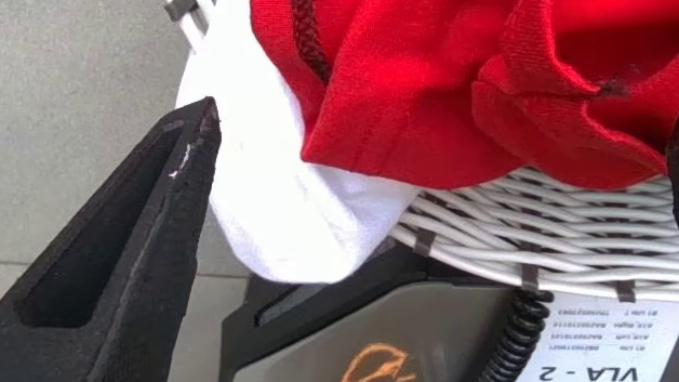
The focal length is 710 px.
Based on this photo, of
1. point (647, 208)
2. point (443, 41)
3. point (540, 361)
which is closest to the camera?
point (443, 41)

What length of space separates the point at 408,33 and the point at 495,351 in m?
0.263

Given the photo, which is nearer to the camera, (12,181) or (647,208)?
(647,208)

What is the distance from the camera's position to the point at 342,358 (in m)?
0.426

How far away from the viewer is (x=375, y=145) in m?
0.188

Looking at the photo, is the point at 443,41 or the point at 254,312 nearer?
the point at 443,41

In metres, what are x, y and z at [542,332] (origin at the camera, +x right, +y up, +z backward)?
(0.117, -0.081, -0.401)

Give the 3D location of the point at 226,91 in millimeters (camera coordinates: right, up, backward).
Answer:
(-35, 31, -220)

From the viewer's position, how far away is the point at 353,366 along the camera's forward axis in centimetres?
42.9

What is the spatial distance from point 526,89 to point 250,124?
0.096 m

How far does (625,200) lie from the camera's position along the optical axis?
281 millimetres

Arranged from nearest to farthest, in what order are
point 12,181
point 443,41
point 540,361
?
point 443,41
point 540,361
point 12,181

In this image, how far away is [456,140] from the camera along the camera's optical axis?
18.9 centimetres

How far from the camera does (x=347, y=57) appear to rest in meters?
0.168

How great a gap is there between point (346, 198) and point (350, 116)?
0.176 ft

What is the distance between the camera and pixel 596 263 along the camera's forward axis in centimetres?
26.9

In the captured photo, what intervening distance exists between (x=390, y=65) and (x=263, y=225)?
0.294 ft

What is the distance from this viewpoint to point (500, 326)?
15.61 inches

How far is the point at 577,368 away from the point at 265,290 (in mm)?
212

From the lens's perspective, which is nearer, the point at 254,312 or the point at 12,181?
the point at 254,312

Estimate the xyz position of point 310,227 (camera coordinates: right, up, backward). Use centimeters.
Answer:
(-0.9, -1.2, -23.5)

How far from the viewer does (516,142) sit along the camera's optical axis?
0.573 feet

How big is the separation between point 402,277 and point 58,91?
38.6 cm
